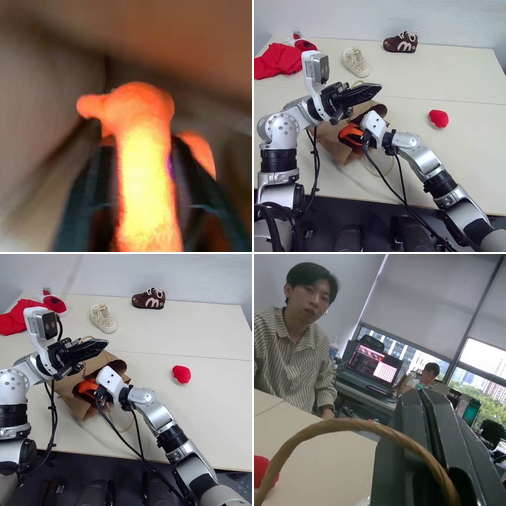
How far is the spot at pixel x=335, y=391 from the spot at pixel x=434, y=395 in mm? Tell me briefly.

Approximately 1097 mm.

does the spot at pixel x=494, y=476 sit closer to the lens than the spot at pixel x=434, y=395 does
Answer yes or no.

Yes

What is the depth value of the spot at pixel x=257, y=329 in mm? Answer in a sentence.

I'd say 859 mm.

